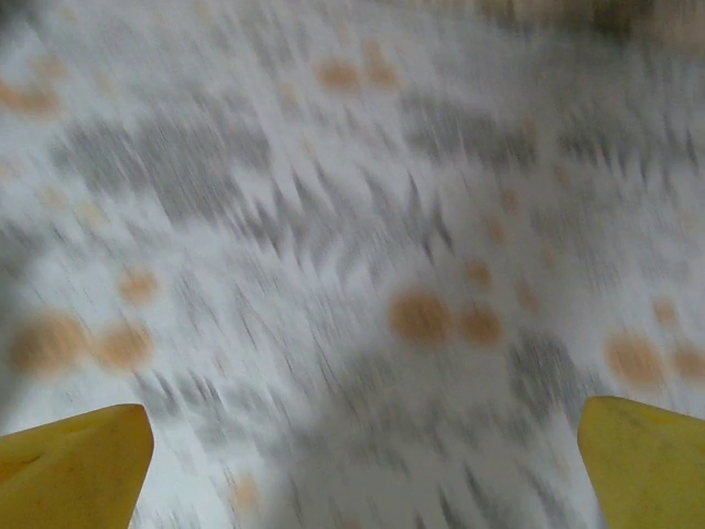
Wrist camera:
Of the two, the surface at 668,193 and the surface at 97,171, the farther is the surface at 668,193.
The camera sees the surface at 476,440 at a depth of 24.3 centimeters.
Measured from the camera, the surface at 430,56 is 42.2 centimeters away.
